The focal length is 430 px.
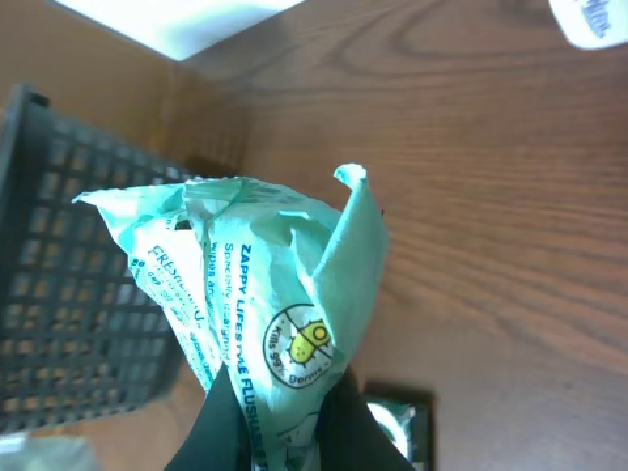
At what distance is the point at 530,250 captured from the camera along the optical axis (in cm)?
29.7

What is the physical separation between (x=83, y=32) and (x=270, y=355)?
0.896m

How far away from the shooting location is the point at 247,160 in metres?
0.579

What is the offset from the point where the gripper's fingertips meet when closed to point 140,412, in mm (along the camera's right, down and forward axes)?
(-267, 249, 557)

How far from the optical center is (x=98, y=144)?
1.468 feet

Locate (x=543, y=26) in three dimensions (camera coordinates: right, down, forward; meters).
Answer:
(0.165, -0.151, 0.323)

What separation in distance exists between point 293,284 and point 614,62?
1.018 feet

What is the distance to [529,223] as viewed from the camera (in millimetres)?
300

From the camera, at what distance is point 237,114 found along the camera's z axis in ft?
2.066

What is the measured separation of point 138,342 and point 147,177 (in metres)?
0.213

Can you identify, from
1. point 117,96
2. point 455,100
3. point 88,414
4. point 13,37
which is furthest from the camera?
point 117,96

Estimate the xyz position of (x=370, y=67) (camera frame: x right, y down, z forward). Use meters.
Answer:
(0.057, -0.173, 0.444)

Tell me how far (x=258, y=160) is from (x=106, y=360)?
0.319 m

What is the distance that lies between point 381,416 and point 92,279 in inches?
13.48

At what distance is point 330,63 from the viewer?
49.3 cm

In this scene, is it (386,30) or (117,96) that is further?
(117,96)

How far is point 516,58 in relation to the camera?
1.092 ft

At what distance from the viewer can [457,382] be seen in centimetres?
31.1

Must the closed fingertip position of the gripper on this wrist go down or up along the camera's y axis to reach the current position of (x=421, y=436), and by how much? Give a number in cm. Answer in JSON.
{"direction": "down", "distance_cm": 10.8}

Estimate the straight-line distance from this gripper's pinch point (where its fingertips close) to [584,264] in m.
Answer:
0.249

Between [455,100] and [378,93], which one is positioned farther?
[378,93]

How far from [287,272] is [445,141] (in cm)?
32.1

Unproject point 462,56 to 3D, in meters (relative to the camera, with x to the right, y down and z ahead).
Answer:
(0.123, -0.149, 0.367)

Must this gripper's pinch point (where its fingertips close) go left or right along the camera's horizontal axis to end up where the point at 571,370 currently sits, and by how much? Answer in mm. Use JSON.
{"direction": "right", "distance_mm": 161}

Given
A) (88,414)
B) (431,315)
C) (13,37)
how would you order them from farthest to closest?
(13,37), (88,414), (431,315)

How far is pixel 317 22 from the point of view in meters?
0.531

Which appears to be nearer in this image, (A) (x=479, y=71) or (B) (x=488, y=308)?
(B) (x=488, y=308)
